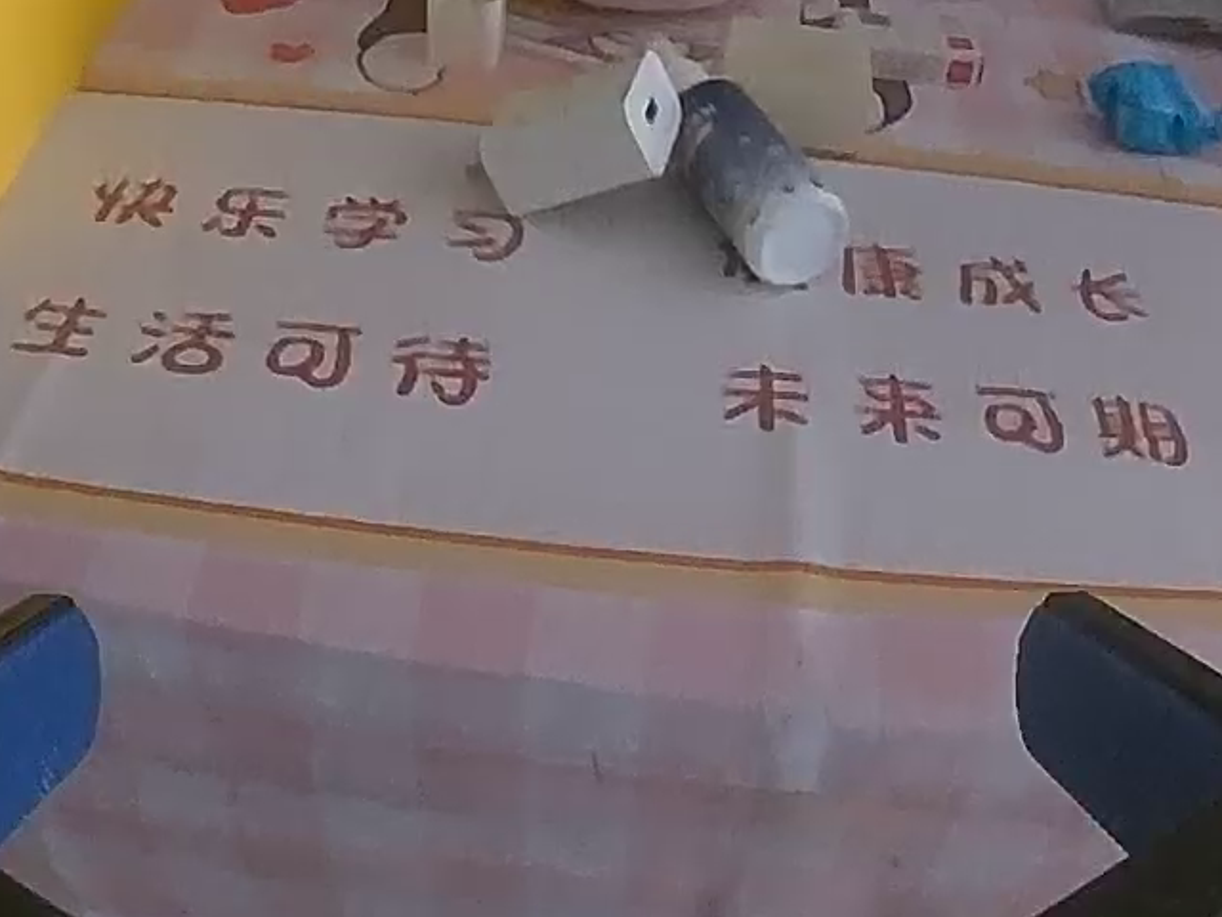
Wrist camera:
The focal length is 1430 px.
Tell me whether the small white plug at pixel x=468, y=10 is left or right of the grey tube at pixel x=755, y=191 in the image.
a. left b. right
a
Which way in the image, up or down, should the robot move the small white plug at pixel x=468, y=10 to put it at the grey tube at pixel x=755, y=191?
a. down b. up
a
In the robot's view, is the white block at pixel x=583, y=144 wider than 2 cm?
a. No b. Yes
b
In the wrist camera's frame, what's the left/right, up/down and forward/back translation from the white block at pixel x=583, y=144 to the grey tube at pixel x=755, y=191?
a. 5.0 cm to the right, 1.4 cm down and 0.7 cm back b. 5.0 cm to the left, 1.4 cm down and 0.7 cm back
a
